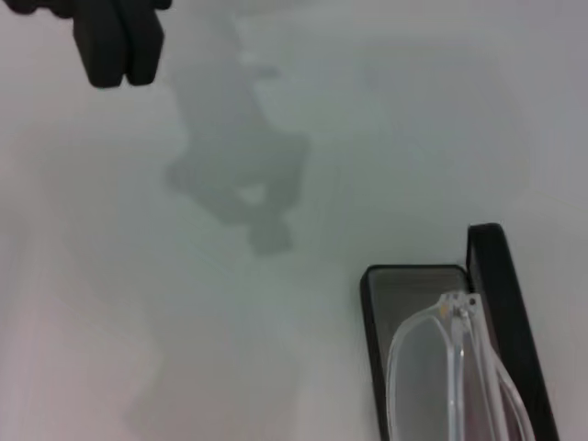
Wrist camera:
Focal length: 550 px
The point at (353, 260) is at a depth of 0.361 m.
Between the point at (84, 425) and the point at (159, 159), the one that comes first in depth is the point at (84, 425).
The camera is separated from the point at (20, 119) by 0.362 m.
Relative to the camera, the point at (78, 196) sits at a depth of 0.346 m.
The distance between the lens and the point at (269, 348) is 0.323 m.
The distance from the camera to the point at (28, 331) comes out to 0.303 m.
